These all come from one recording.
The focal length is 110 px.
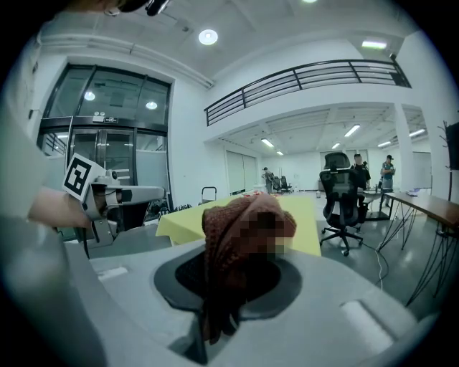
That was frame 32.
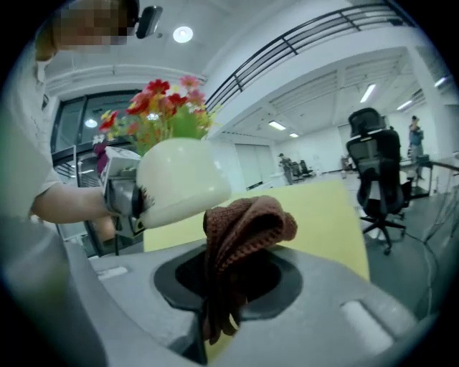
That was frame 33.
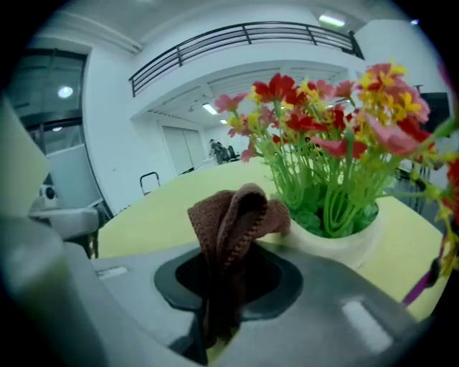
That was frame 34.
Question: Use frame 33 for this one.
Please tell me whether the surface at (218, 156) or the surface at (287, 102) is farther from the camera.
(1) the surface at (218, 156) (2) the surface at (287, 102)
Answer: 1

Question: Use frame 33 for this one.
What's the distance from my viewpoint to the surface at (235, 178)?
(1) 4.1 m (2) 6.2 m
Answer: 1

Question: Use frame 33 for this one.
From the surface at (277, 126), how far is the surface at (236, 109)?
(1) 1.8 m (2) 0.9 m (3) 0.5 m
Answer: 1

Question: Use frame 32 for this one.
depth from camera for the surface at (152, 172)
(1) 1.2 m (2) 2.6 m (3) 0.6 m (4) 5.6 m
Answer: 2

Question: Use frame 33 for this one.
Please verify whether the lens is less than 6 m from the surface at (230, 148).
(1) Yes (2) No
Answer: 1

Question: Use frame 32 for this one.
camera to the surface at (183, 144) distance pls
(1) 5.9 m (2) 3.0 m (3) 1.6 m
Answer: 2

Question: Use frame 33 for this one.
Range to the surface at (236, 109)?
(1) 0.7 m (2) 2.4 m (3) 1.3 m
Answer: 2

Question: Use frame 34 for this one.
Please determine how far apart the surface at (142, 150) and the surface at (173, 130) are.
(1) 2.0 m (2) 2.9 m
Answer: 1

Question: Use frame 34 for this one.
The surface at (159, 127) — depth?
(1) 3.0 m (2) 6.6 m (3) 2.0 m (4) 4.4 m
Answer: 1

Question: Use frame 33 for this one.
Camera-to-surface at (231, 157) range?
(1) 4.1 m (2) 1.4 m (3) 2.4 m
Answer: 1

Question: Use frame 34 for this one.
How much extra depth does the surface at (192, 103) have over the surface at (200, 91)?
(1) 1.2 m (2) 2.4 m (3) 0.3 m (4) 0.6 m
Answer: 4

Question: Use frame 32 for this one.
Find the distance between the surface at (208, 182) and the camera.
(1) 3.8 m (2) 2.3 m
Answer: 1

